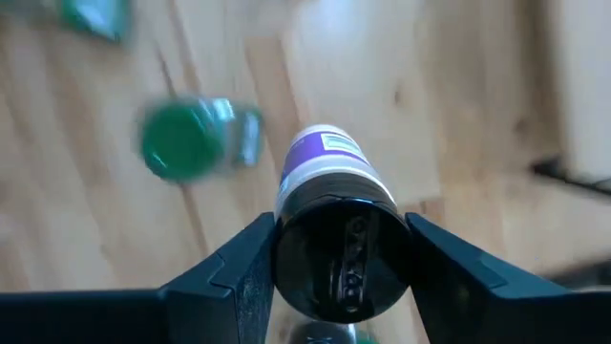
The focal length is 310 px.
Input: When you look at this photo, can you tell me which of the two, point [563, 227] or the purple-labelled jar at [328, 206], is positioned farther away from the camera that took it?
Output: Point [563, 227].
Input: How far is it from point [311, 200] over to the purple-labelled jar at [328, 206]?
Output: 0.006 m.
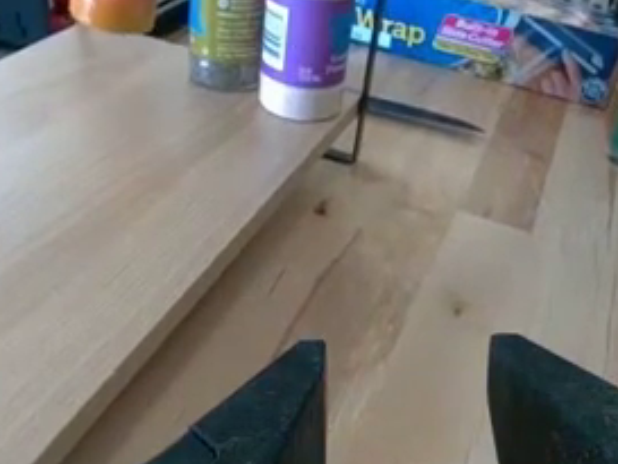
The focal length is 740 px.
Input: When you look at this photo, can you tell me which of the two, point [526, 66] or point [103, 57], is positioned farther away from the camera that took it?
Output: Point [526, 66].
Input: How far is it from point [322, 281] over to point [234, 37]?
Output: 0.147 m.
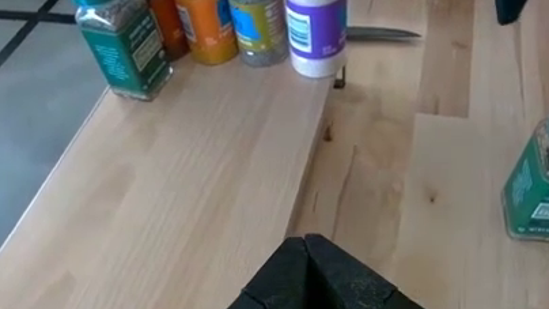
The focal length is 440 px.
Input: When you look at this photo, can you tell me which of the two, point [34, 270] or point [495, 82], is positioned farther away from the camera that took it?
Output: Point [495, 82].
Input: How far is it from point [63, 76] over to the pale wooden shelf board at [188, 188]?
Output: 1.684 m.
